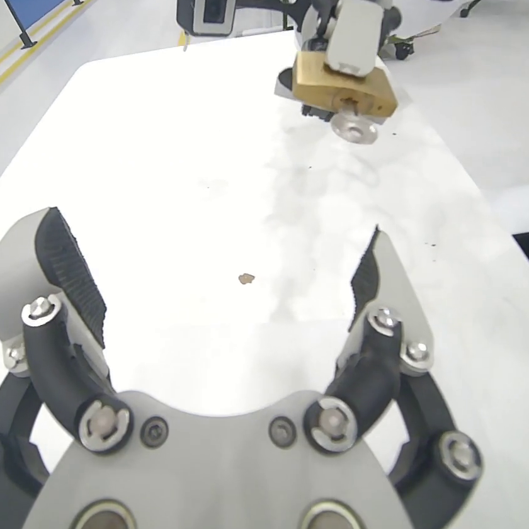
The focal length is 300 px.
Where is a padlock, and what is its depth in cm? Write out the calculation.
Position in the image: (342, 84)
Endpoints: (291, 72), (397, 100)
Span in the image = √((397 − 291)² + (100 − 72)²) = 110 px
Actual span ≈ 4.7 cm
Depth = focal length × actual span / span in the image = 300 × 4.7 / 110 = 12.8 cm
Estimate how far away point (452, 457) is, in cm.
5.9
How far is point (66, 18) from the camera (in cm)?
324.2
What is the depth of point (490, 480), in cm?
16.0
